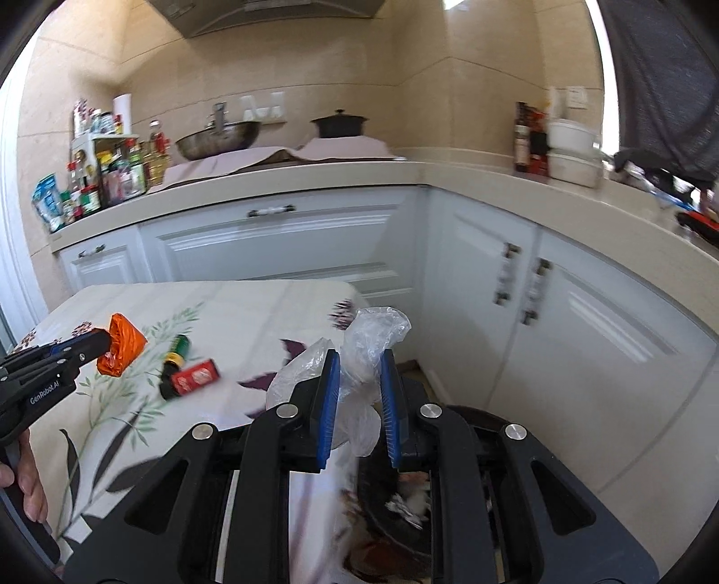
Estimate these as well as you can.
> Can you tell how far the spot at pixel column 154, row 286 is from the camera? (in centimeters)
About 45.8 cm.
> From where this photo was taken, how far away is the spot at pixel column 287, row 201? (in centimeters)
The camera is 63.4 cm from the spot at pixel column 287, row 201.
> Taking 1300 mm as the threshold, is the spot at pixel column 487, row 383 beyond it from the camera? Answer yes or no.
No.
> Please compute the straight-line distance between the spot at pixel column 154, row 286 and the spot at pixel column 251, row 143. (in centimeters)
58.1 cm
